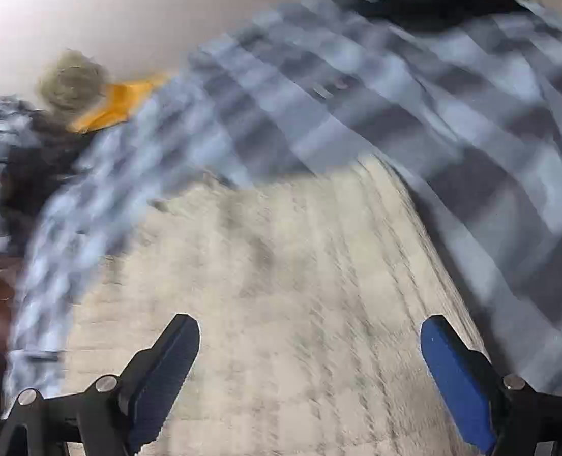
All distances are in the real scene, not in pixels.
The straight-line distance between pixel (543,160) and pixel (469,366) is 23 centimetres.
Pixel (469,366) lies at roughly 7 centimetres from the camera.
Looking through the camera, pixel (167,398) is about 8 centimetres away.
